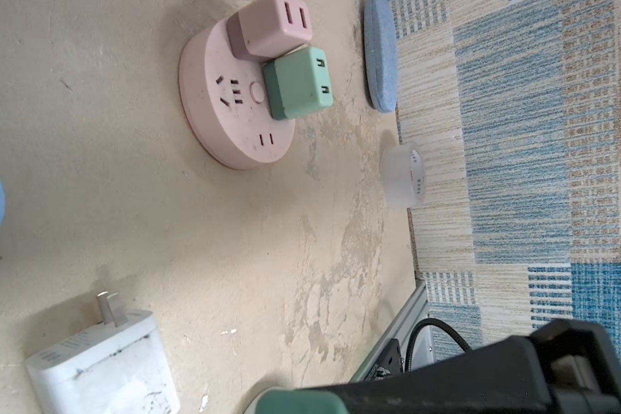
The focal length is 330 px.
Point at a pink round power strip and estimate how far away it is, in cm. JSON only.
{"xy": [244, 137], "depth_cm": 24.6}
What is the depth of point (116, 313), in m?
0.17
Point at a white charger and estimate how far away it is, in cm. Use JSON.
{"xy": [101, 377], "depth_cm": 15.8}
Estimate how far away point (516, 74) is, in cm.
54.2
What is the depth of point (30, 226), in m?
0.16
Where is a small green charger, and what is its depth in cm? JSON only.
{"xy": [297, 73], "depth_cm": 24.8}
